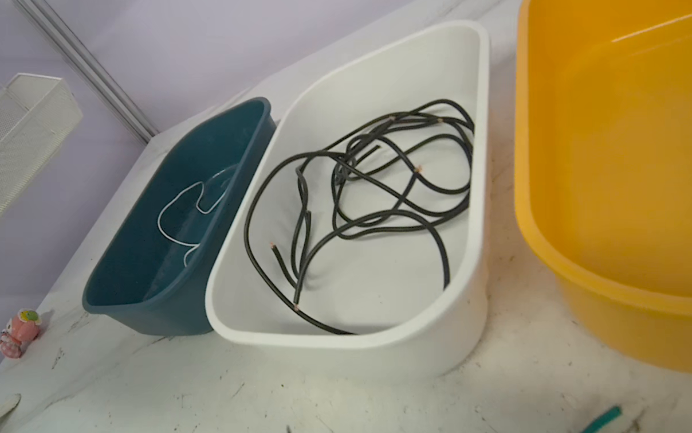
Query: Guess how far point (284,398) is from the lens. I need it in mm.
Result: 237mm
Query: Estimate depth: point (317,179). I need it in mm.
Result: 358mm
Query: does point (595,108) sit further than 100mm away from the lens
Return a boolean.
Result: true
Query: Judging from the image, how far is point (595,108) from point (317,179)? I need it in mm.
Result: 198mm
